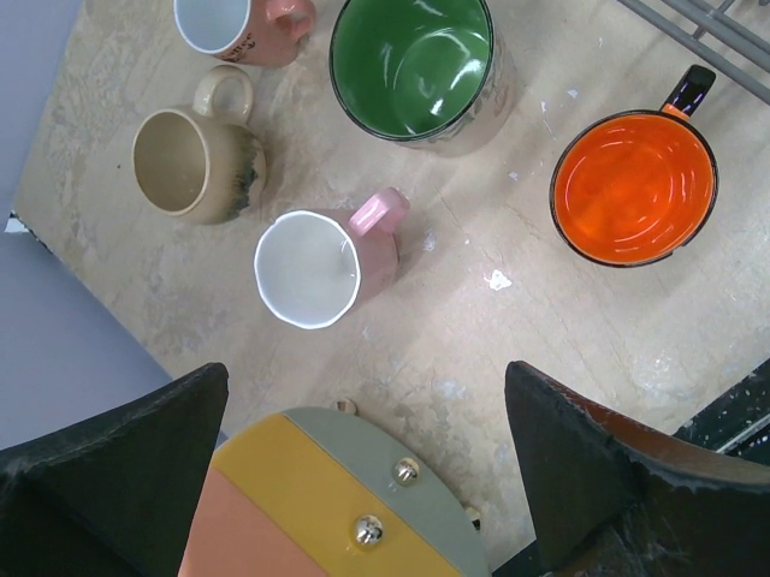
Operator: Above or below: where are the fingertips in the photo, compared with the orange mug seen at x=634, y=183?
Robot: Below.
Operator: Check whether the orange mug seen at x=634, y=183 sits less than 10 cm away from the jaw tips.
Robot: No.
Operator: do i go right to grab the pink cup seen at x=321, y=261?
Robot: No.
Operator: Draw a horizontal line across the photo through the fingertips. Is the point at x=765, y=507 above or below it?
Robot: Below.
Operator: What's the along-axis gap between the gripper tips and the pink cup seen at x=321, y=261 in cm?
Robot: ~21.2 cm.
